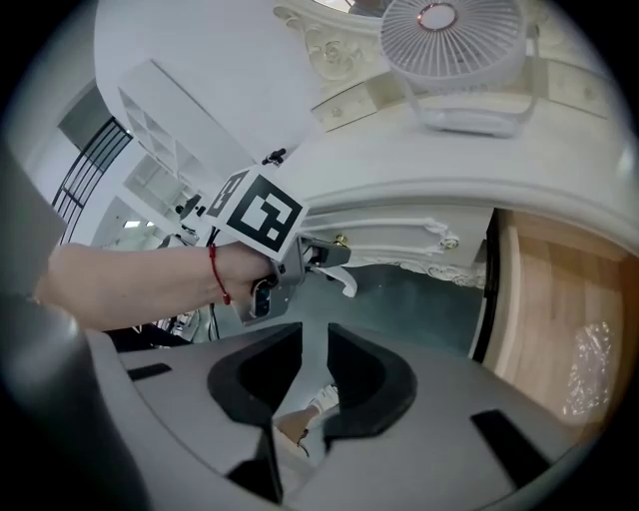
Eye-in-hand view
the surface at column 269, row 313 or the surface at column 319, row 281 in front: The surface at column 269, row 313
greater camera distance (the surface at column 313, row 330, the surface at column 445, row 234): The surface at column 313, row 330
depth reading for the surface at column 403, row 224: 0.177 m
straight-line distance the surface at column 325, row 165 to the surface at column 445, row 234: 0.210 m
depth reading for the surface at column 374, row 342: 0.072 m
